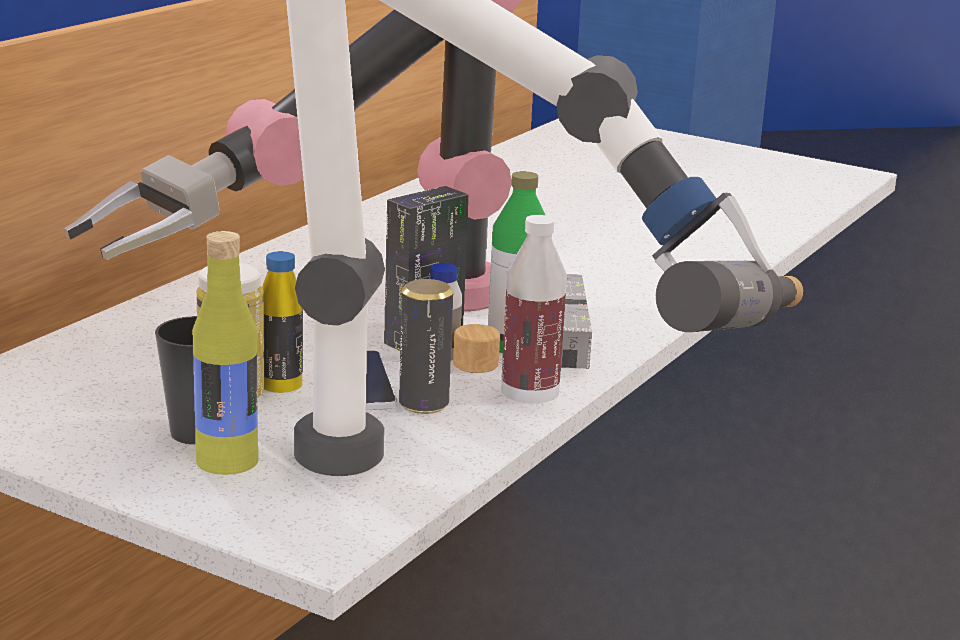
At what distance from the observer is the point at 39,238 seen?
6.294 feet

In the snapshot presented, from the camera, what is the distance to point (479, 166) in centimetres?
189.8

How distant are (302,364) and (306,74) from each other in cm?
40.8

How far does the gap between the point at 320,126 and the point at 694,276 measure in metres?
0.36

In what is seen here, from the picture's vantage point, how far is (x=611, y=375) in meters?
1.80

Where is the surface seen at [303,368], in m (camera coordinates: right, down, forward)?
(-0.195, 0.054, 1.781)

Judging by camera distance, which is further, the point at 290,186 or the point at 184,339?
the point at 290,186

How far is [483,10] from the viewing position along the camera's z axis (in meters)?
1.44

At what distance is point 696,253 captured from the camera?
2.19m

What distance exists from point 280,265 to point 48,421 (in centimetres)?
28.3

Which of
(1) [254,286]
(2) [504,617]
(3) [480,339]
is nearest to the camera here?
(1) [254,286]

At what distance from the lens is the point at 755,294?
4.567 feet

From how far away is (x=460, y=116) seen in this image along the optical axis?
6.193 feet

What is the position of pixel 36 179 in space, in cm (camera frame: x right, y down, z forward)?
(-52.1, -16.5, 189.2)

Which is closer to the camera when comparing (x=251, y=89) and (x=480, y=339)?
(x=480, y=339)

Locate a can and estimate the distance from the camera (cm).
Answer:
[425, 346], 165.3 cm

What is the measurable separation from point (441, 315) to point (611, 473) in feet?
5.16

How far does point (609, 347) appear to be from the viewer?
1.87 metres
